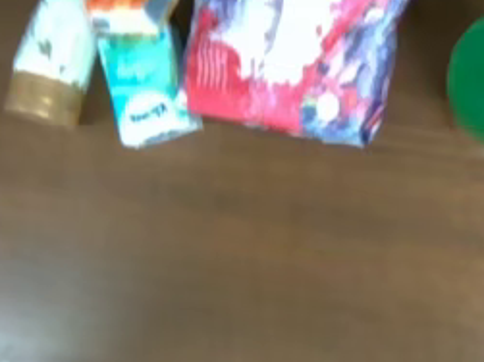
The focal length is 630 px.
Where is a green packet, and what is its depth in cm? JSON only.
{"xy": [139, 60], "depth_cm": 41.1}
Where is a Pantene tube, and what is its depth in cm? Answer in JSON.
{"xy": [53, 64], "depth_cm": 41.1}
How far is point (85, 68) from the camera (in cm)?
42.6
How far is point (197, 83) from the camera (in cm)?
37.4
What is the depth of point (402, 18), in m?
0.403
